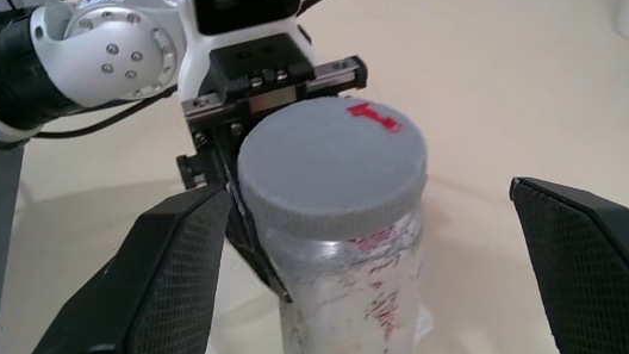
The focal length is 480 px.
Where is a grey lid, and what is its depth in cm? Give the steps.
Position in the image: (332, 167)
Edge pixels: (238, 169), (425, 169)
Apparent span = 425 - 238 = 187 px
Real span ≈ 4.7 cm
Depth = focal length * real span / apparent span = 480 * 4.7 / 187 = 12.1 cm
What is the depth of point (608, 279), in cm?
7.0
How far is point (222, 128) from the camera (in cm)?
18.2
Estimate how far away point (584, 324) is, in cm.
7.6
